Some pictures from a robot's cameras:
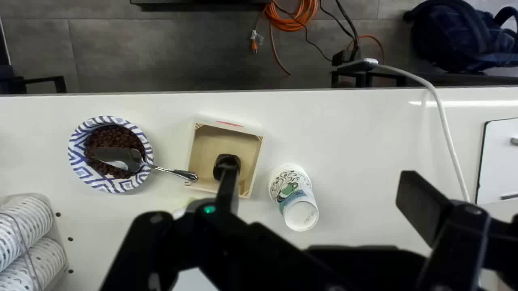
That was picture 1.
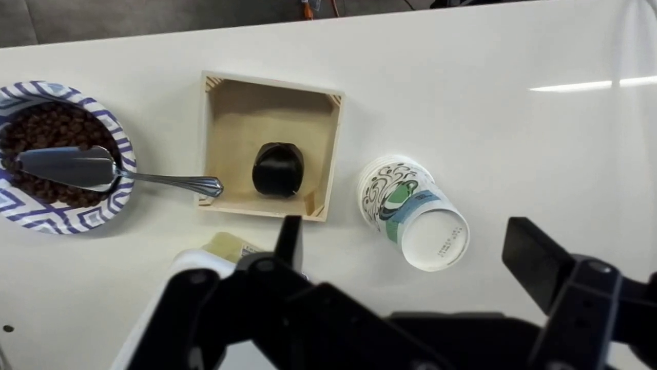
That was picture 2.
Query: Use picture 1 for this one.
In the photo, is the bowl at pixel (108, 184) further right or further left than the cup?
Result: left
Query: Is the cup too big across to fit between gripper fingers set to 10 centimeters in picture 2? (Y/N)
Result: N
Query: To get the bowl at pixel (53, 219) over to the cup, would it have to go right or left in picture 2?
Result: right
